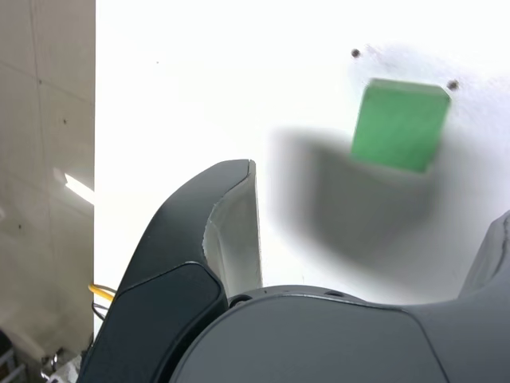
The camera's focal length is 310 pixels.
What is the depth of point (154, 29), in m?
0.232
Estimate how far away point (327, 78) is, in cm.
20.1
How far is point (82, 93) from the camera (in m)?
1.300
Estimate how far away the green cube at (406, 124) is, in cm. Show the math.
Actual size ≈ 4.0 cm
Opposite edges: (358, 114), (439, 132)
Apparent size = √((439 - 358)² + (132 - 114)²) = 83 px
Depth = focal length · actual size / apparent size = 310 · 4.0 / 83 = 14.9 cm
